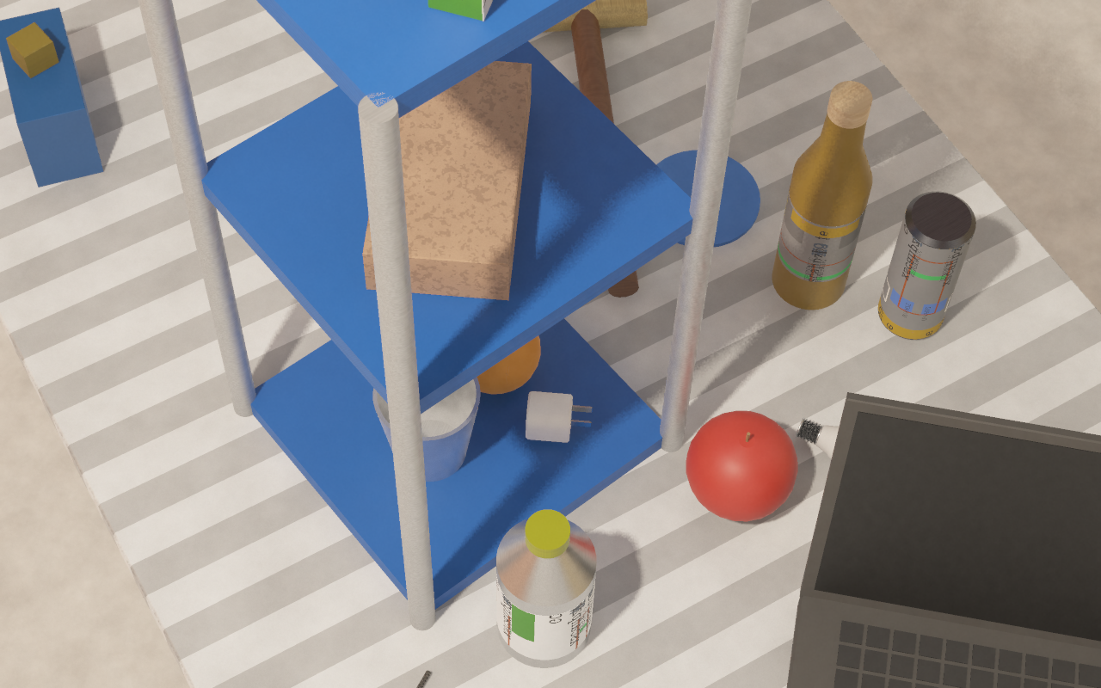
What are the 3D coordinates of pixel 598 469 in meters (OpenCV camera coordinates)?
(0.036, 0.094, 1.463)

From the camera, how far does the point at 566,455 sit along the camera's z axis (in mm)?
1469

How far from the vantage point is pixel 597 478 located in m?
1.459

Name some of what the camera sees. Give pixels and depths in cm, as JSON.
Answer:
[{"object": "plug", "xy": [552, 416], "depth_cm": 144.5}, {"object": "can", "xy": [925, 264], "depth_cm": 145.9}]

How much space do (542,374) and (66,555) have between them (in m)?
1.153

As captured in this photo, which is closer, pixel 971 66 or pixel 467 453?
pixel 467 453

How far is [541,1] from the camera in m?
0.957

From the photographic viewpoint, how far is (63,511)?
2.490 meters

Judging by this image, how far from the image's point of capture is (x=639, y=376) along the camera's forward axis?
1.527 meters

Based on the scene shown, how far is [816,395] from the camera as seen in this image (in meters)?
1.521

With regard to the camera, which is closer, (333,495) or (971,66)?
(333,495)

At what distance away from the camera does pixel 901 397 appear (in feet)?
4.991

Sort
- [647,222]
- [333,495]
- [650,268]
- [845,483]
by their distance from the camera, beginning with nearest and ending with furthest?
[647,222]
[845,483]
[333,495]
[650,268]

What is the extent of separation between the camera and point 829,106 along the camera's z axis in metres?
1.389

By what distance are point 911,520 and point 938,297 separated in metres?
0.225

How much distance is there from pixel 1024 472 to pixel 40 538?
1527 mm

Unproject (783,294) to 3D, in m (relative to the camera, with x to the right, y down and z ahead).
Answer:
(0.187, -0.040, 1.564)

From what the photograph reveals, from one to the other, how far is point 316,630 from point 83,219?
1.386ft
